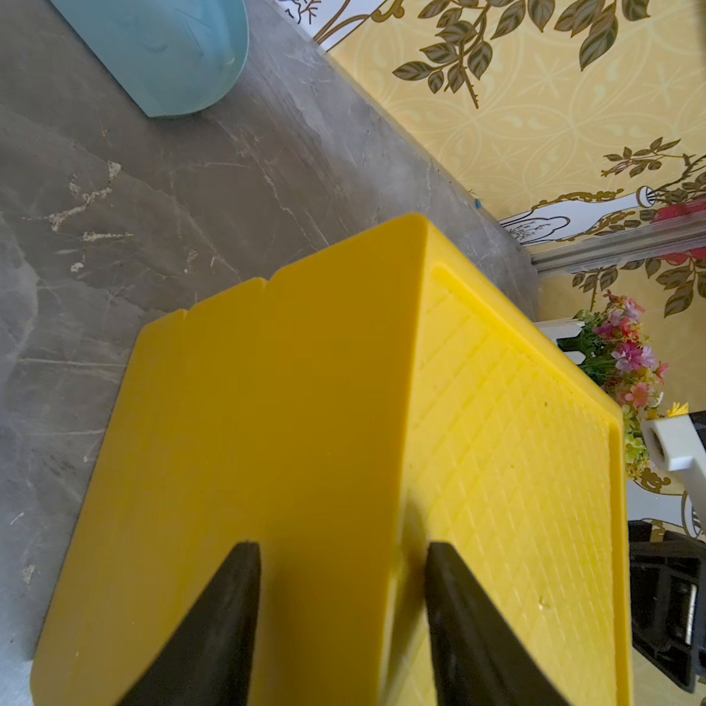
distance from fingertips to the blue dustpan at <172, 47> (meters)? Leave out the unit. 0.337
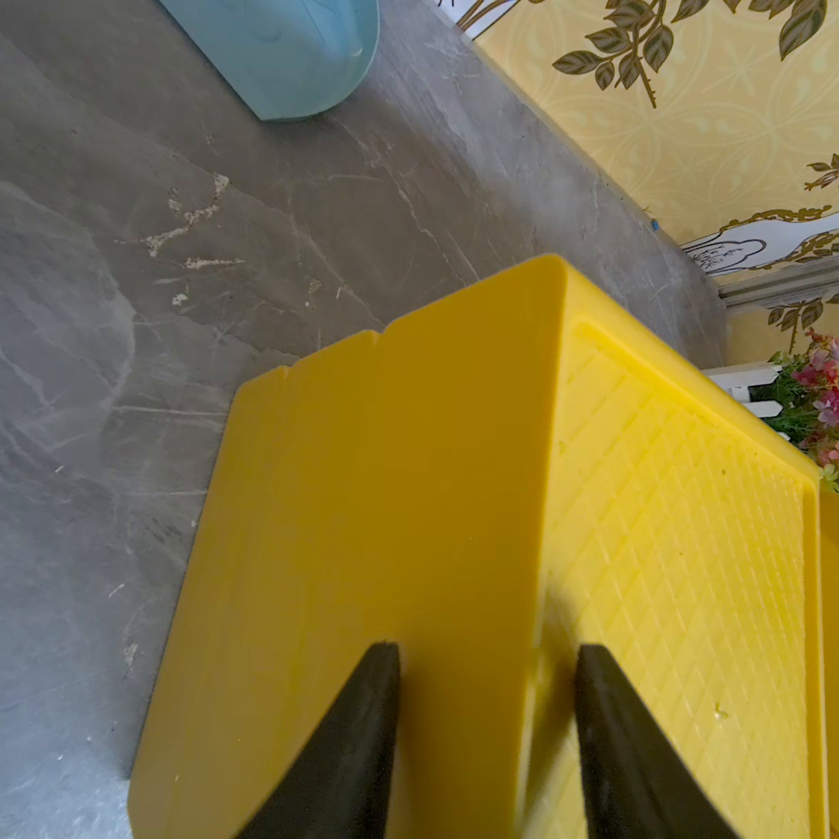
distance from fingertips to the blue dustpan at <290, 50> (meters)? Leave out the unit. 0.336
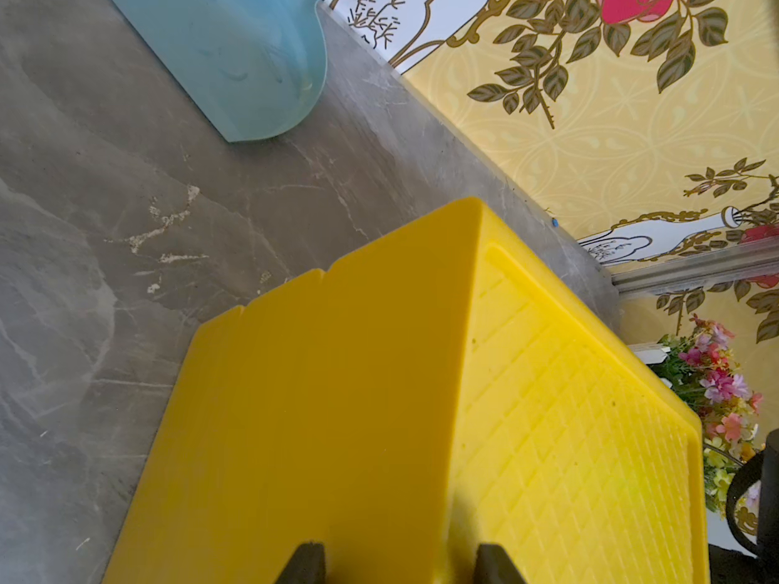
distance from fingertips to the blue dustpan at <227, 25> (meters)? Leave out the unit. 0.353
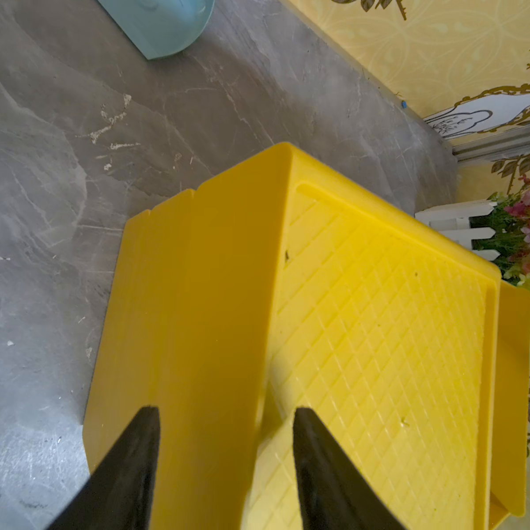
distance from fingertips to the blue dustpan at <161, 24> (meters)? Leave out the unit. 0.351
